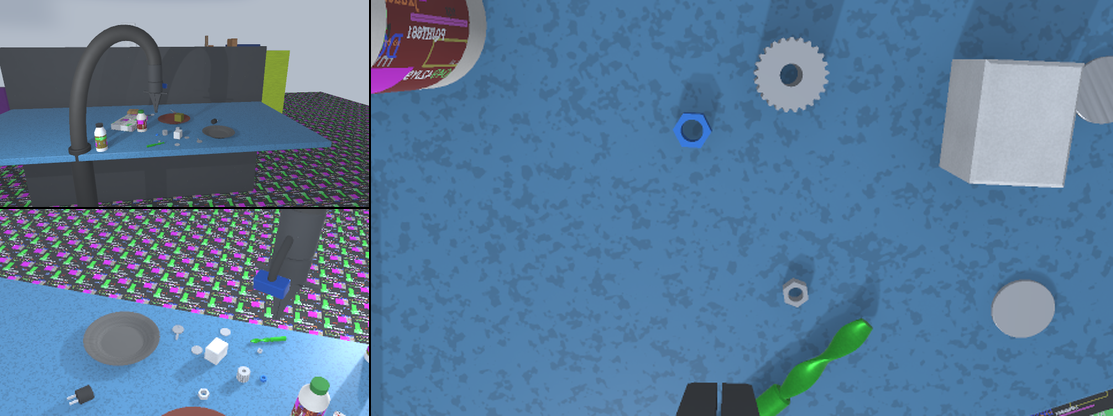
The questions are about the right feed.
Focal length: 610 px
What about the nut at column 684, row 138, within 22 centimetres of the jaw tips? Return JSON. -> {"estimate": true}
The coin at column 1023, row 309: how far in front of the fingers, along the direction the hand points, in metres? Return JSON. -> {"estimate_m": 0.131}
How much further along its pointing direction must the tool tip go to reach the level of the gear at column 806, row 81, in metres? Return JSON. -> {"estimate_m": 0.112}
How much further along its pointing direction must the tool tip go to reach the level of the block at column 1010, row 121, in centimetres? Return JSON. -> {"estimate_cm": 9.8}
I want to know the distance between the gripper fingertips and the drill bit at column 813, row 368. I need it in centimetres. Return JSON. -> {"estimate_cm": 14.5}
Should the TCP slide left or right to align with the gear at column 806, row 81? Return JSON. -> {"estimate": "right"}
